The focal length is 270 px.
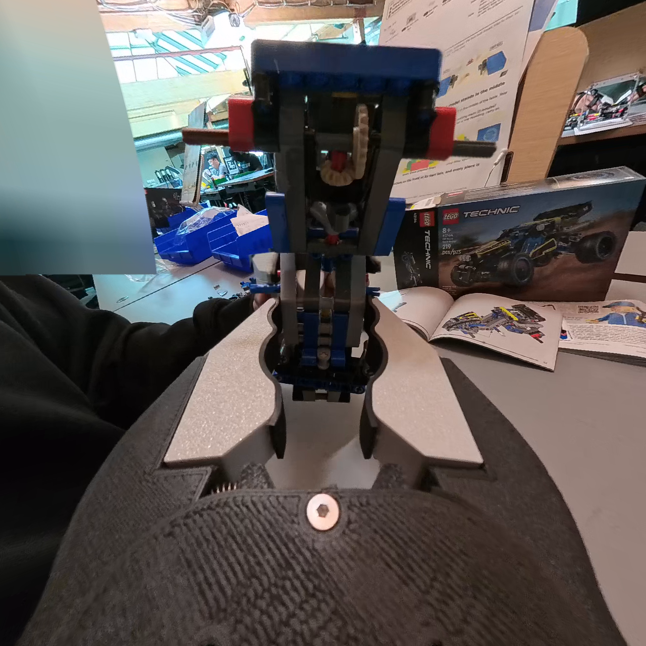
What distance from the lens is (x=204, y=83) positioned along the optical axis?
4785mm

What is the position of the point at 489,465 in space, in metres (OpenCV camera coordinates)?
(0.038, 0.032, 0.061)

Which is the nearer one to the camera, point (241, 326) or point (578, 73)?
point (241, 326)

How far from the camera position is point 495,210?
0.332m

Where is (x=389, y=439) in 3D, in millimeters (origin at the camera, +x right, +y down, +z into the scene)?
(17, 29, 68)

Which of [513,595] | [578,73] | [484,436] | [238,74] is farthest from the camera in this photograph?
[238,74]

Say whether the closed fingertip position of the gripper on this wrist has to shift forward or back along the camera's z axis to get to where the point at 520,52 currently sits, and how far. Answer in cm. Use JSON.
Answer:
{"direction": "forward", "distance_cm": 21.6}

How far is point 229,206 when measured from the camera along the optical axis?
4.094 m

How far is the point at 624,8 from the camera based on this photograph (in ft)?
3.113

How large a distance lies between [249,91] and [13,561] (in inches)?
258.31

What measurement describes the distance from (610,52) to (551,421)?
1.628m

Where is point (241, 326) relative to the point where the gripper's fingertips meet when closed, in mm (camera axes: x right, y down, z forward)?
(-32, 16, -46)

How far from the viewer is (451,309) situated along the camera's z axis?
1.296ft

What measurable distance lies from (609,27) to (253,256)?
170.1 centimetres

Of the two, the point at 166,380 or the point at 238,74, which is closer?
the point at 166,380

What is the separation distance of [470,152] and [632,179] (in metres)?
0.332

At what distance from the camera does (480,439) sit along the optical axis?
6.7 centimetres

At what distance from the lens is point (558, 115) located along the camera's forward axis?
0.348 m

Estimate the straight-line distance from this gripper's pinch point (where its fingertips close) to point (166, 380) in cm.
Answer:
25.0

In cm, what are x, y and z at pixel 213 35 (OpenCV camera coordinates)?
(-172.5, -453.8, 428.3)

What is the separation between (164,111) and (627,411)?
659.2 cm

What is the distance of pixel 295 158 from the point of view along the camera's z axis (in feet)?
0.276

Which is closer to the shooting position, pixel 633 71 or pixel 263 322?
pixel 263 322

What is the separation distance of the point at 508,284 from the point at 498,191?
12.1cm

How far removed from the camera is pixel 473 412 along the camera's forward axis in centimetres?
7.3

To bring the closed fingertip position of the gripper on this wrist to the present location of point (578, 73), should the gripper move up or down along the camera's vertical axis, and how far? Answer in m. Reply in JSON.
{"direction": "up", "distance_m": 0.289}

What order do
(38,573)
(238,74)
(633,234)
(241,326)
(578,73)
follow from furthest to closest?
(238,74) → (633,234) → (578,73) → (38,573) → (241,326)
